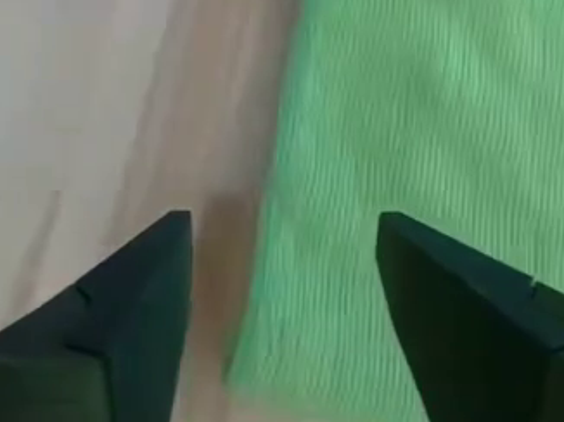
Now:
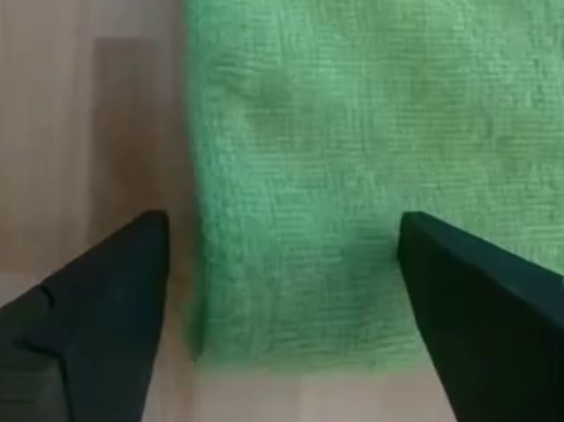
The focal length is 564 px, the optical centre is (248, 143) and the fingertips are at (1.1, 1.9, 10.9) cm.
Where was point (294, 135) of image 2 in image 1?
[324, 260]
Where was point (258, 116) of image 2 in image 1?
[302, 236]
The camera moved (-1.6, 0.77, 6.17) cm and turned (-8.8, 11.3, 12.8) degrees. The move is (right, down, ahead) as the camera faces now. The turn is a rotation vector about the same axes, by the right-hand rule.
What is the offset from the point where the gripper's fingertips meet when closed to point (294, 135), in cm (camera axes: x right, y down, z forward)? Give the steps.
Match in image 1: (324, 260)
Lens distortion: small
With the camera's turn undone = (324, 260) rotated by (8.8, -11.3, -12.8) degrees = (226, 165)
Parallax in x = 226 - 294 = -68 px
Pixels from centre = 226 - 248 = -22 px
Depth = (focal length · move right - pixels from centre · move ahead) / parallax = (564 · (-1.6) - (-22) · 6.17) / (-68) = (-902.4 - (-135.74)) / (-68) = -766.66 / (-68) = 11.3 cm
Right of the camera = (x - centre x) · depth / focal length = (294 - 248) · 11.3 / 564 = 0.9 cm
Down from the camera = (y - centre y) · depth / focal length = (135 - 143) · 11.3 / 564 = -0.2 cm
Offset = (right, down, depth) - fingertips = (0.9, -0.2, 11.3) - (1.1, 1.9, 10.9) = (-0.2, -2.1, 0.4) cm
Between the fingers? maybe
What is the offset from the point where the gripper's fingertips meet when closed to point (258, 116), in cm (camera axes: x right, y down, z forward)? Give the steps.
Match in image 1: (302, 236)
Lens distortion: small
With the camera's turn undone = (302, 236) rotated by (8.8, -11.3, -12.8) degrees = (201, 147)
Parallax in x = 201 - 258 = -57 px
Pixels from centre = 201 - 248 = -47 px
Depth = (focal length · move right - pixels from centre · move ahead) / parallax = (564 · (-1.6) - (-47) · 6.17) / (-57) = (-902.4 - (-289.99)) / (-57) = -612.41 / (-57) = 10.7 cm
Right of the camera = (x - centre x) · depth / focal length = (258 - 248) · 10.7 / 564 = 0.2 cm
Down from the camera = (y - centre y) · depth / focal length = (116 - 143) · 10.7 / 564 = -0.5 cm
Offset = (right, down, depth) - fingertips = (0.2, -0.5, 10.7) - (1.1, 1.9, 10.9) = (-0.9, -2.4, -0.2) cm
Between the fingers? no
